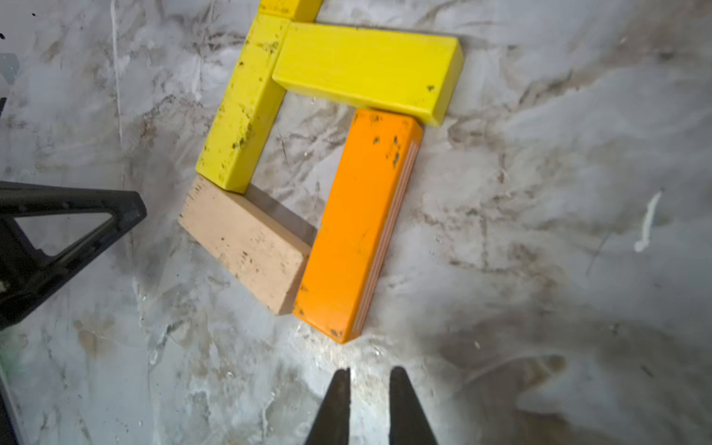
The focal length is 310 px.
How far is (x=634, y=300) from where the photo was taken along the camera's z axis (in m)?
0.092

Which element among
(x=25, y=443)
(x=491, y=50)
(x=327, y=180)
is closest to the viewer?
(x=491, y=50)

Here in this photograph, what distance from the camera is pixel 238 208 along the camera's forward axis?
0.521 feet

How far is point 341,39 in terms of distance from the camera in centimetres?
13.9

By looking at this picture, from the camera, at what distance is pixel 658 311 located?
0.293 ft

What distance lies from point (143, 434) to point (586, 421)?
0.744ft

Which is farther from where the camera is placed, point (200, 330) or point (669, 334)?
point (200, 330)

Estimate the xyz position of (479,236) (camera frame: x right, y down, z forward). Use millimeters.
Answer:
(46, 5, 116)

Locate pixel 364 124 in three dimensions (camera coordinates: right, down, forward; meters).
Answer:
(0.004, -0.038, 0.130)

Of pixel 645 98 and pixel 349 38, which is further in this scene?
pixel 349 38

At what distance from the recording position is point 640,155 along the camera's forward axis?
0.095 meters

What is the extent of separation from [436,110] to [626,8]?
0.070 meters

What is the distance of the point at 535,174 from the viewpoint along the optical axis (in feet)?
0.357

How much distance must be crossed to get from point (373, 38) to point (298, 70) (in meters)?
0.040

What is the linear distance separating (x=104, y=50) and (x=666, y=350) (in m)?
0.417

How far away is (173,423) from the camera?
184 mm

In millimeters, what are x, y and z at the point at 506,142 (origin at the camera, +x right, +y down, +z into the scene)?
(57, -28, 115)

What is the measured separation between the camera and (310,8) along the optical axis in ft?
0.532

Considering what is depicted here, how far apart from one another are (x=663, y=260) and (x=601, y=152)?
0.035m

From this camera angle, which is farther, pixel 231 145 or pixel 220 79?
pixel 220 79

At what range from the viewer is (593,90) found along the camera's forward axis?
102 mm

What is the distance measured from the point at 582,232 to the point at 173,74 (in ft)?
0.869

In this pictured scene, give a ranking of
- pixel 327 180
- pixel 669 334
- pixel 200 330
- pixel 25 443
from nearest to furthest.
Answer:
pixel 669 334
pixel 327 180
pixel 200 330
pixel 25 443
